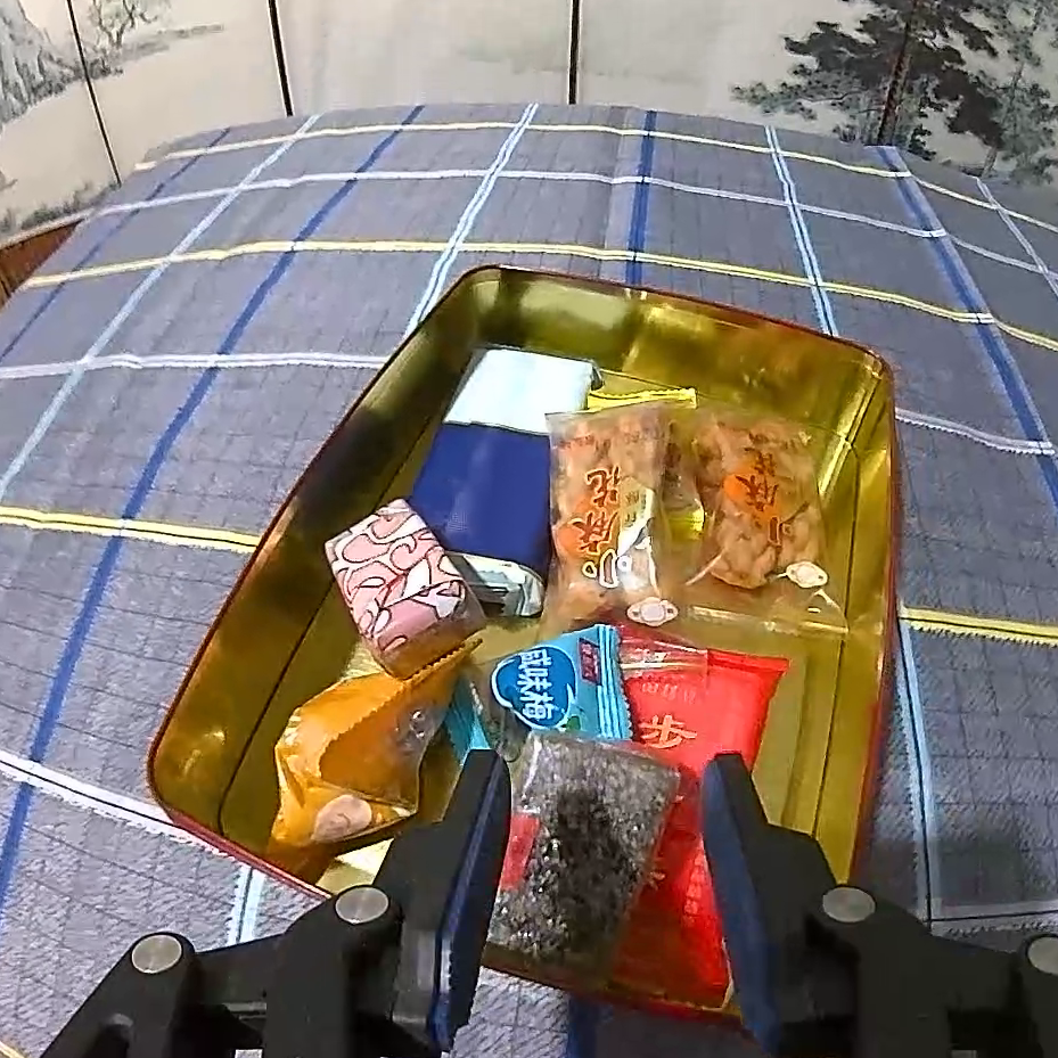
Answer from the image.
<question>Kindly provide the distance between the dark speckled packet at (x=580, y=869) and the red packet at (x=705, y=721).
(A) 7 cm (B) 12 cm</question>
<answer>A</answer>
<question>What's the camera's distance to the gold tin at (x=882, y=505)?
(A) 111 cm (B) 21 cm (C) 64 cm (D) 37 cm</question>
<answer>B</answer>
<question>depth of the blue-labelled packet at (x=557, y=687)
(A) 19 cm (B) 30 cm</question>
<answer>A</answer>
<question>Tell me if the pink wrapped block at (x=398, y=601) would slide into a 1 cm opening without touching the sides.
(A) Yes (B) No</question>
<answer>B</answer>
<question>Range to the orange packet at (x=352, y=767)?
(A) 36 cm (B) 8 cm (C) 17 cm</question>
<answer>C</answer>
